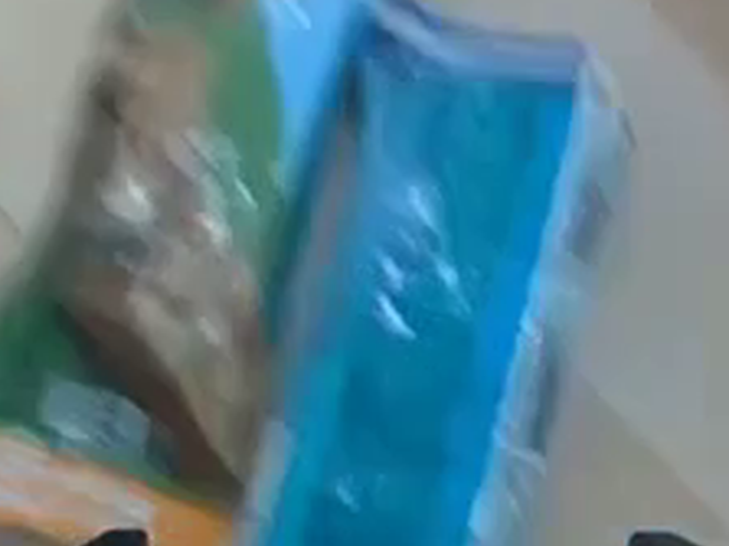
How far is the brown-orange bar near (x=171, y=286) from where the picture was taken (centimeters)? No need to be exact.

13 centimeters

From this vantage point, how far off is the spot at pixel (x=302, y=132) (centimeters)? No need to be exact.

13 centimeters

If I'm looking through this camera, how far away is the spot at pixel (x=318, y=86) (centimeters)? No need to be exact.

14 centimeters

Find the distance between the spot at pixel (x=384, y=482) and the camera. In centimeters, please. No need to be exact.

12 centimeters

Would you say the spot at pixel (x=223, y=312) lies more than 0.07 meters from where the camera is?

Yes

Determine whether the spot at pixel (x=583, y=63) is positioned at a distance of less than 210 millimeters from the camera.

Yes

